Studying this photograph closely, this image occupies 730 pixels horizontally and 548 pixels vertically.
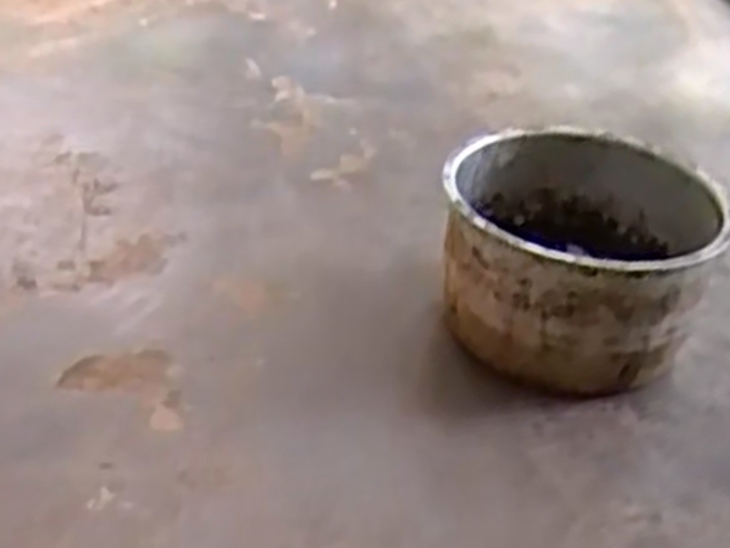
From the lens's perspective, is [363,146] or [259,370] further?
[363,146]

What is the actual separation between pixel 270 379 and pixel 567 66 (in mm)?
736

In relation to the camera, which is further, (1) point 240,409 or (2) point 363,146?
(2) point 363,146

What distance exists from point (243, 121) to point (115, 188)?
8.09 inches

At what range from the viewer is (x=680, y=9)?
1591mm

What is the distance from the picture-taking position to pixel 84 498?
713mm

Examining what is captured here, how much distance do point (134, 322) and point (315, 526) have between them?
0.26 m

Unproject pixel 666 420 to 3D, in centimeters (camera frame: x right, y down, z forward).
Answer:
(22.3, 10.8, 82.5)

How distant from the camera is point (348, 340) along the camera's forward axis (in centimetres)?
85.5

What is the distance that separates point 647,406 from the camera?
83.8 cm

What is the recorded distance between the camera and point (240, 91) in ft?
4.12

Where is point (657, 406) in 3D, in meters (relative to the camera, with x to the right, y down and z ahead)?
(0.220, 0.099, 0.837)

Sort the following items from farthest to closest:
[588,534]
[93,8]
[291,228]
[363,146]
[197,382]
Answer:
[93,8], [363,146], [291,228], [197,382], [588,534]

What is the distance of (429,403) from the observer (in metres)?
0.81

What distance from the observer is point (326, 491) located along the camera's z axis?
72.3cm

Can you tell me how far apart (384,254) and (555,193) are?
158 millimetres

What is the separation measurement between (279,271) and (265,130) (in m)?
0.32

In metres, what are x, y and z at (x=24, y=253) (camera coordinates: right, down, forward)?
(-0.312, -0.018, 0.954)

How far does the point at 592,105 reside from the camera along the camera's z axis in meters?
1.30

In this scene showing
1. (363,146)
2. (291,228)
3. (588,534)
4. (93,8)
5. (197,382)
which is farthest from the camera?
(93,8)

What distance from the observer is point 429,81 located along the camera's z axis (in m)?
1.34

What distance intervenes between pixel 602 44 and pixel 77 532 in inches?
40.28

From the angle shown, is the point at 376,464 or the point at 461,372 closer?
the point at 376,464
